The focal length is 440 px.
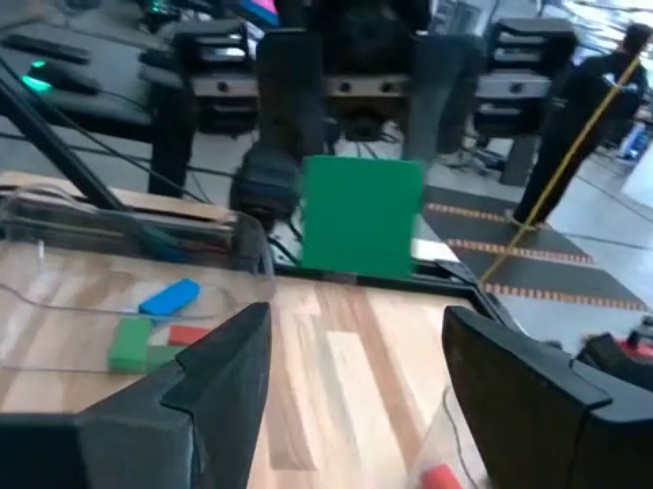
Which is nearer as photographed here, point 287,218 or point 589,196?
point 287,218

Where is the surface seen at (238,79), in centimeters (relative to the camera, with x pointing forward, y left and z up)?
(22.0, 4.4, 8.3)

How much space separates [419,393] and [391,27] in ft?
1.369

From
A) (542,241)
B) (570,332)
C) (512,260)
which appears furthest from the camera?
(542,241)

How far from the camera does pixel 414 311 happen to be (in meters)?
0.656

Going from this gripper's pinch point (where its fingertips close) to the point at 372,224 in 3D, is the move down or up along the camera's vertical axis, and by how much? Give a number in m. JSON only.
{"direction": "up", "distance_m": 0.024}

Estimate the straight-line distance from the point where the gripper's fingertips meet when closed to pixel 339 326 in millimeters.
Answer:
471

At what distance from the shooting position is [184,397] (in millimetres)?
62

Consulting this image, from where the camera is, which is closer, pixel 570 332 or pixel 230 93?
pixel 230 93

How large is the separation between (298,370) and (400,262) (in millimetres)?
397

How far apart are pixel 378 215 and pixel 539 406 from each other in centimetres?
6.0

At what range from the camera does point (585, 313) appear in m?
2.855

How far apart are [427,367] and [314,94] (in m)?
0.444

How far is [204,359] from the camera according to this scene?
0.075m

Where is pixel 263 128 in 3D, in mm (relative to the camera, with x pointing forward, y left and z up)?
(219, 31, 58)

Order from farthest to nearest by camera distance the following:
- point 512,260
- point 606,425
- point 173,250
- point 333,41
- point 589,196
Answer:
point 589,196 → point 512,260 → point 173,250 → point 333,41 → point 606,425

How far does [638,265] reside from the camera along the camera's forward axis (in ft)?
12.786

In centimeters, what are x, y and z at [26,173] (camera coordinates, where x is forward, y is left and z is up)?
(63.4, 43.9, 10.4)

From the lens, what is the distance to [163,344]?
44.7 cm

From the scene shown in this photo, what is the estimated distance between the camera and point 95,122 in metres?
0.836

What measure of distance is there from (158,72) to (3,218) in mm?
493

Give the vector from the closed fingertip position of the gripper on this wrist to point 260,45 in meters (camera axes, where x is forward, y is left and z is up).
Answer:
(0.085, 0.039, 0.107)

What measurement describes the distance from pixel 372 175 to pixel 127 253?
525 mm

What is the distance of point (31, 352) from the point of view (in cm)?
40.3

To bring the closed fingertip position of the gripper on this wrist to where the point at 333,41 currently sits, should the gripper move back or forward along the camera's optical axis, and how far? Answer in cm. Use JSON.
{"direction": "forward", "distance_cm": 10.3}

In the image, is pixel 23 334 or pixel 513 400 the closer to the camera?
pixel 513 400

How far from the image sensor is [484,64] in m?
0.195
